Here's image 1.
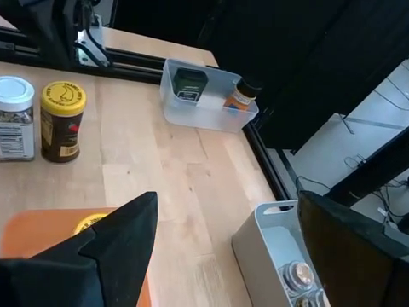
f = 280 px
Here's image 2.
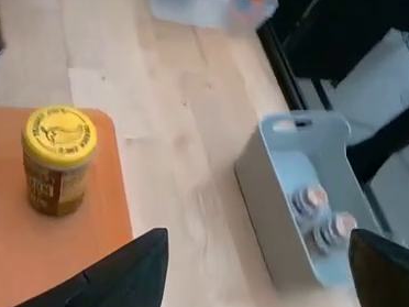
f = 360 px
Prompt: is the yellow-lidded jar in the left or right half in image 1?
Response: Left

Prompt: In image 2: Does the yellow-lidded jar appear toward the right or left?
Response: Left

